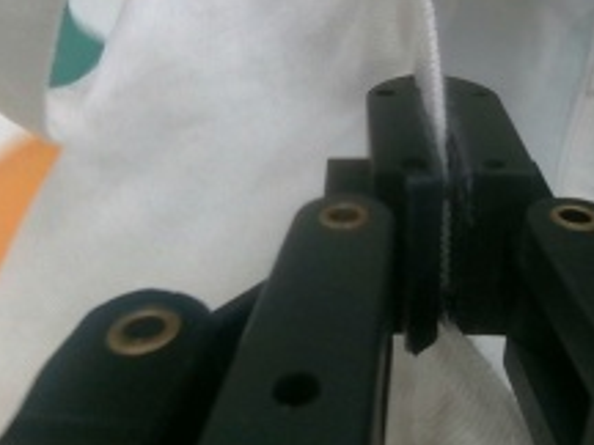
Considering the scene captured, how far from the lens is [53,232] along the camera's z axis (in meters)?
0.27

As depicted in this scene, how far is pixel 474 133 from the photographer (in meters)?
0.10

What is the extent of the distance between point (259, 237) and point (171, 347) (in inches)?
6.90

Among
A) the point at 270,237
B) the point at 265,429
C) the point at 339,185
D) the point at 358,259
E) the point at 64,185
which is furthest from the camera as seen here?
the point at 64,185

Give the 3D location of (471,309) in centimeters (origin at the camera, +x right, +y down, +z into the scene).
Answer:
(2.7, 1.3, 9.1)

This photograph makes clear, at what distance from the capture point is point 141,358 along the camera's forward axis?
6.4 centimetres

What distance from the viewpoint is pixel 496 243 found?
0.09 meters

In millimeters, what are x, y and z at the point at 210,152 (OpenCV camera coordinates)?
(-35, -30, 256)

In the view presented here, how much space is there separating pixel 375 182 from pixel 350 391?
42 mm

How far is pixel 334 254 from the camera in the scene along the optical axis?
0.07 meters

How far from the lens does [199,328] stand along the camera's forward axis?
68mm

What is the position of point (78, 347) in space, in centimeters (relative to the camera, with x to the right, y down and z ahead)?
(-2.2, 1.3, 6.6)

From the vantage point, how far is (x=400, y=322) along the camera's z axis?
0.306ft

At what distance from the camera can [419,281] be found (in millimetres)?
91

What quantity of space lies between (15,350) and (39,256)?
3.8 centimetres

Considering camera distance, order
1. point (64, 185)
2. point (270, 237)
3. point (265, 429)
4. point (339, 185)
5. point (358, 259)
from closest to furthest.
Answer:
point (265, 429) → point (358, 259) → point (339, 185) → point (270, 237) → point (64, 185)

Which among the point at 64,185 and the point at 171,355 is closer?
the point at 171,355

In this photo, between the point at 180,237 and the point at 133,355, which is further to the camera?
the point at 180,237

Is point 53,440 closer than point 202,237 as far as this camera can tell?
Yes

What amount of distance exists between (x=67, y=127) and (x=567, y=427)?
0.837 feet

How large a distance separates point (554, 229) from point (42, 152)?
286 millimetres

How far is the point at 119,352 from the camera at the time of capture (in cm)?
6.5

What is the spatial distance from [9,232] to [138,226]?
6.9cm
